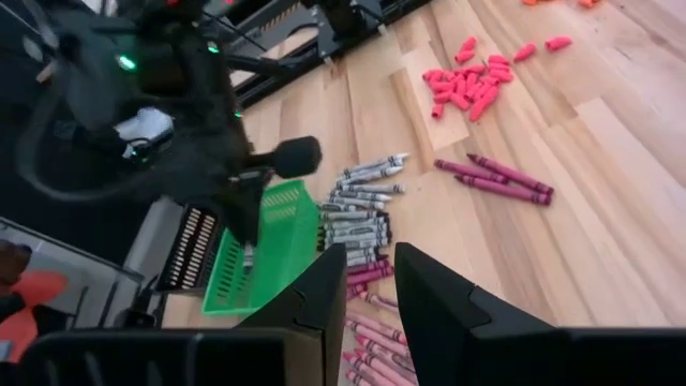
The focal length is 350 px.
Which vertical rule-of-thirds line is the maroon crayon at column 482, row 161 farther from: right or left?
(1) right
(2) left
2
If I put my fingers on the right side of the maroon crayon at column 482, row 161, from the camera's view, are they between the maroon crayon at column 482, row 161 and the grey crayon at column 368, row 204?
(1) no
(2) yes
1
